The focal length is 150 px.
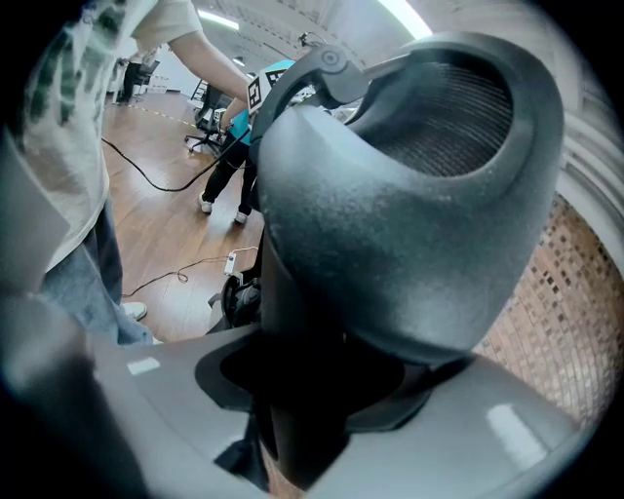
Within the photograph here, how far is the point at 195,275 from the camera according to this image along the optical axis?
33.58 inches

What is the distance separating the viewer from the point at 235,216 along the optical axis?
1.424 m

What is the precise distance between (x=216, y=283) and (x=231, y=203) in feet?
3.316

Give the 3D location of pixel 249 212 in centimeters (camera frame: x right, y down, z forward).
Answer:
(-70.1, -40.6, 145.0)

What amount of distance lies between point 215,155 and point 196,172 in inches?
27.35

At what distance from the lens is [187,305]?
714 millimetres

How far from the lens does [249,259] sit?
1.245 m

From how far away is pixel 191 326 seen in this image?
2.177ft

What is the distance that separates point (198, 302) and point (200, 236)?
0.566 metres

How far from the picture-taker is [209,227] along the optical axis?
3.730ft

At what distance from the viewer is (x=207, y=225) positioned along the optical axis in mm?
1133

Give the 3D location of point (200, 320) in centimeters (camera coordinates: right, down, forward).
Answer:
(-70.9, 42.7, 72.0)

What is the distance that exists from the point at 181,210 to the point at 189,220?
0.151 meters

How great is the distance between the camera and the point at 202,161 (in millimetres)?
1587

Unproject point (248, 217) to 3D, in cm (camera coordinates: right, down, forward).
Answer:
(-76.3, -38.0, 155.9)

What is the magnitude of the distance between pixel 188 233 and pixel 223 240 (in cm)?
30.3

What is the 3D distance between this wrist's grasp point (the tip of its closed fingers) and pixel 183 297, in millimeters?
1056

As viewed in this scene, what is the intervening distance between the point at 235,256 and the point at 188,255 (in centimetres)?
37.4

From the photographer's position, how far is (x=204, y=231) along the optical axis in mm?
1083
